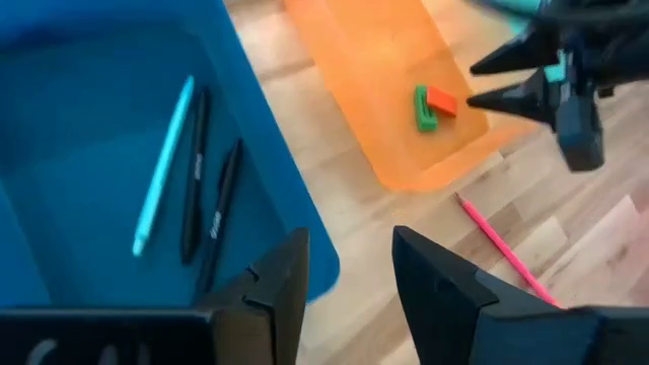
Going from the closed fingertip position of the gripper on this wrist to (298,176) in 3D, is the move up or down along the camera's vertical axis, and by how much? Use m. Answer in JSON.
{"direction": "up", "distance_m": 0.025}

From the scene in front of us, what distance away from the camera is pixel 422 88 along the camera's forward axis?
0.352 meters

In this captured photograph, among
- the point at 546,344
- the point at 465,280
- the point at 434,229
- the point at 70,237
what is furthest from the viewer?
the point at 434,229

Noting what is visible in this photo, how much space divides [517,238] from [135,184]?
15.05 inches

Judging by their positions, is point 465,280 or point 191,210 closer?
point 465,280

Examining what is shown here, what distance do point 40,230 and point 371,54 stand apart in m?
0.323

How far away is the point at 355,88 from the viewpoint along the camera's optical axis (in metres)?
0.284

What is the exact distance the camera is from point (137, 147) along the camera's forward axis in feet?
0.835

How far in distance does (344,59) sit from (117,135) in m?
0.191

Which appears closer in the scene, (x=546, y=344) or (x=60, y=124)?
(x=546, y=344)

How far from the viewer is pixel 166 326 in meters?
0.035

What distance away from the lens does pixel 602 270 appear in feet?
1.310

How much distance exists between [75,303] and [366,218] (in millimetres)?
232

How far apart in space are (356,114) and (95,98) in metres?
0.212

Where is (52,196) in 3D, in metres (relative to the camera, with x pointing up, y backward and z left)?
(-0.008, -0.230, 0.195)

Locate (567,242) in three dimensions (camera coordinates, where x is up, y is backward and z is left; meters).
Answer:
(-0.068, -0.389, -0.288)

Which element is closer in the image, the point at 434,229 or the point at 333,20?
the point at 333,20

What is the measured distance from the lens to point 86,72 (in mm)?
252

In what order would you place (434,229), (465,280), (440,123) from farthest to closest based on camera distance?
(440,123), (434,229), (465,280)

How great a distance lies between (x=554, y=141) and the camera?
41.6 cm

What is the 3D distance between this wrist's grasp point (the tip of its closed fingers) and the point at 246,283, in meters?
0.050

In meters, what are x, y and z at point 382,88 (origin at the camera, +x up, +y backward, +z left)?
(0.101, -0.343, -0.058)

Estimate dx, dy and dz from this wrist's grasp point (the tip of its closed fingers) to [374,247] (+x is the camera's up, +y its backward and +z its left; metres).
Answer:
(-0.039, -0.196, -0.034)

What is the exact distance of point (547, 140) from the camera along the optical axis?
41.2 cm

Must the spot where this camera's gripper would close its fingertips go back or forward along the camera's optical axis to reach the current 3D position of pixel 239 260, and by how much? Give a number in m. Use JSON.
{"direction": "forward", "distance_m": 0.154}

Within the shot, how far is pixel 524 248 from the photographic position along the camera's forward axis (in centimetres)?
36.5

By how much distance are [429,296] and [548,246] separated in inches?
14.98
